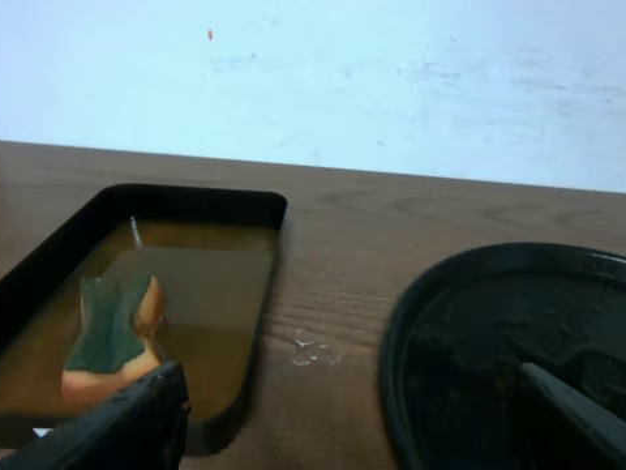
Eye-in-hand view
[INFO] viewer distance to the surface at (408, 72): 53.7 cm.
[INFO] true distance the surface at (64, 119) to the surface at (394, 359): 58.8 cm.
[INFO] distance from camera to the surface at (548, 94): 52.9 cm.
